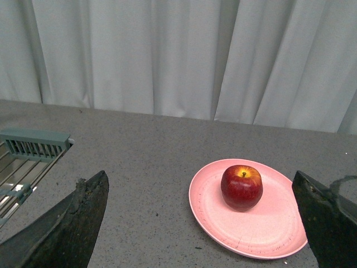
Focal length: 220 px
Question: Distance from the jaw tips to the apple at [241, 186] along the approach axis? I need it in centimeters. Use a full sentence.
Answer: The forward offset of the apple at [241, 186] from the gripper's fingertips along the tool axis is 21.5cm.

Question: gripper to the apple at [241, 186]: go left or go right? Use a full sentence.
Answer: With respect to the fingers, the apple at [241, 186] is located on the right.

